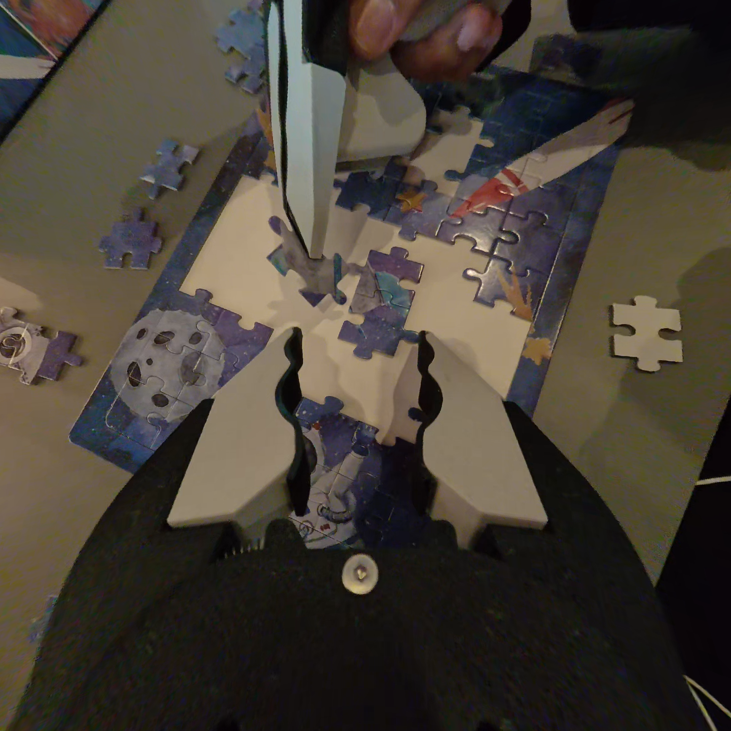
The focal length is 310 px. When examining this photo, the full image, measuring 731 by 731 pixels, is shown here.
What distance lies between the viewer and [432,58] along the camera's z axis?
0.140 m

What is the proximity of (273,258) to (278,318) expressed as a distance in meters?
0.037

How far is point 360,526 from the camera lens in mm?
145

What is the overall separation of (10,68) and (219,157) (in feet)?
0.494

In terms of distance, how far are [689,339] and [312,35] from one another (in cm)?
20.6

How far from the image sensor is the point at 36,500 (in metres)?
0.157

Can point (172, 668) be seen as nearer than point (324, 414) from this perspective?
Yes

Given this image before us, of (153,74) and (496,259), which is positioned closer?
(496,259)

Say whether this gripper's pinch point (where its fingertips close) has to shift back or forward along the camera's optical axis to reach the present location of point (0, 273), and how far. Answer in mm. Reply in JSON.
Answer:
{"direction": "forward", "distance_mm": 33}

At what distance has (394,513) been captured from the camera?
0.475 feet

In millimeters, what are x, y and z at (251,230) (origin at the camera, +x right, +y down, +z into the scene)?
(-67, -79, 180)

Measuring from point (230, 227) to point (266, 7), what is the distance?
3.76 inches

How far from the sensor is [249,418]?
3.39 inches

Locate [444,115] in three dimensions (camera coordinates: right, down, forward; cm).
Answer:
(4.8, -15.2, 18.7)

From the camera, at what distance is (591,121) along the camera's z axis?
179 millimetres

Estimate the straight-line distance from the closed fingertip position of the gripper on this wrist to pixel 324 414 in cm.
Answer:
4.5

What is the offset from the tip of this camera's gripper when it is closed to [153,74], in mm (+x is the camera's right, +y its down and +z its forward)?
(-144, -184, 56)

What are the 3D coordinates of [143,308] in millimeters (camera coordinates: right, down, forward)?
(-126, -33, 175)

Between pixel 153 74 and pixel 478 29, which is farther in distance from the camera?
pixel 153 74

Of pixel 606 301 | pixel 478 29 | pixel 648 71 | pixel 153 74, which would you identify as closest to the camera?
pixel 478 29

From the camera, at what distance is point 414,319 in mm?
163

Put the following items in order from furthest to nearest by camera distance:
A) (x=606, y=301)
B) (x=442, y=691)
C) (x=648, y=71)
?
(x=648, y=71) → (x=606, y=301) → (x=442, y=691)

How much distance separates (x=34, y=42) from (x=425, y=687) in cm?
37.7

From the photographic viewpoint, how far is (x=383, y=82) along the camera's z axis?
0.396ft

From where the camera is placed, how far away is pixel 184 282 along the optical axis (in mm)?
176

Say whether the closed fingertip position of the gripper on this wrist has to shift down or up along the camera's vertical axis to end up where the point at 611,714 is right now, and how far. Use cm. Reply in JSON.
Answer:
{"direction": "down", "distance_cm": 5.7}

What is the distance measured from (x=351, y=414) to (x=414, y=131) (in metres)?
0.130
